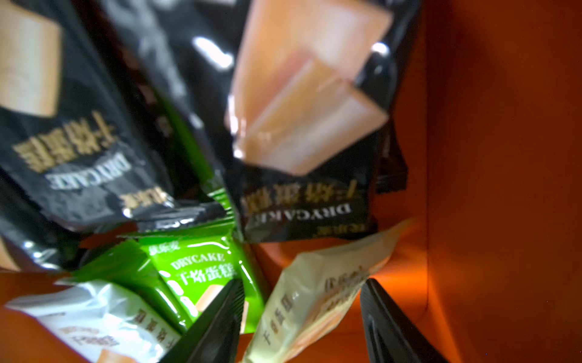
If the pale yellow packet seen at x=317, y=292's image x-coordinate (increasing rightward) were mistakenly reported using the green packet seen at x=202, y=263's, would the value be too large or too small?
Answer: Too small
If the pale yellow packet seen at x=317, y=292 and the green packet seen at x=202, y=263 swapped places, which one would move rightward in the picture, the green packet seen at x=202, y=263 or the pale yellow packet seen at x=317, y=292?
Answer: The green packet
